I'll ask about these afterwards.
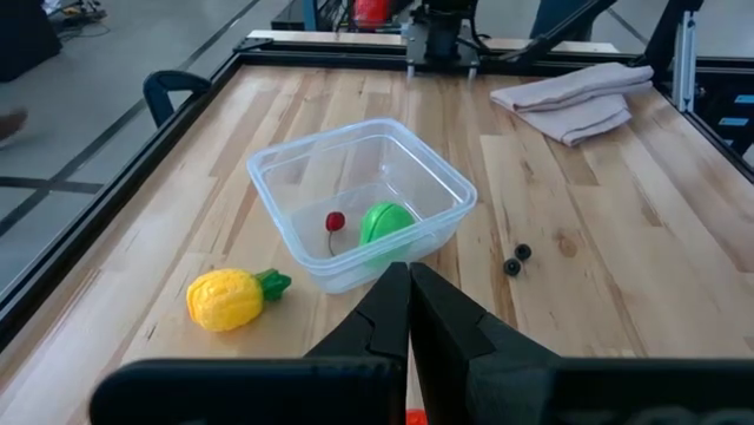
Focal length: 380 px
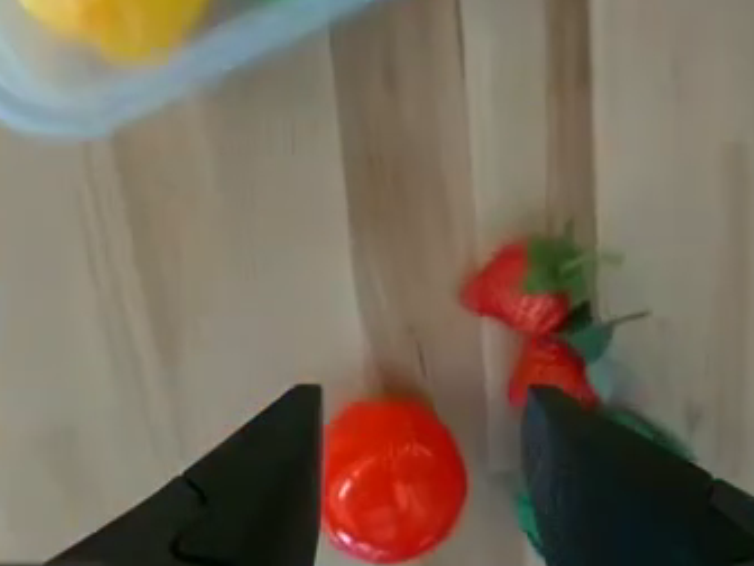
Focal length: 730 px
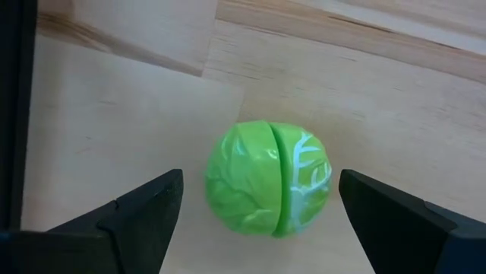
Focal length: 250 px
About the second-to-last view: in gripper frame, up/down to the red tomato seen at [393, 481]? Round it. 8 cm down relative to the gripper axis.
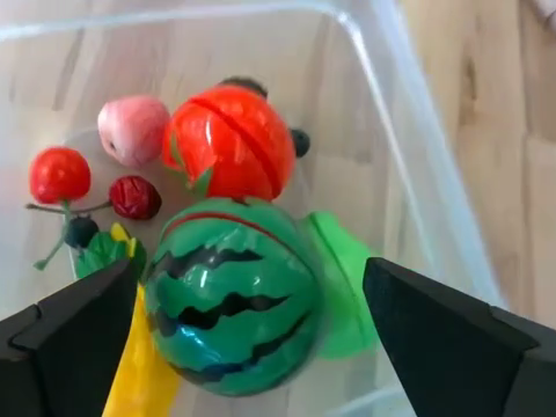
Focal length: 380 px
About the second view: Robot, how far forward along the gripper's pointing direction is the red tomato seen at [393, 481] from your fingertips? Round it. 10 cm or so.
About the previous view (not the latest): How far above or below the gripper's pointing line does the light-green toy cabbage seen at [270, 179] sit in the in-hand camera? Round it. I'd say 1 cm up.
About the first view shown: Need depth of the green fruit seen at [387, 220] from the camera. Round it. Approximately 34 cm.
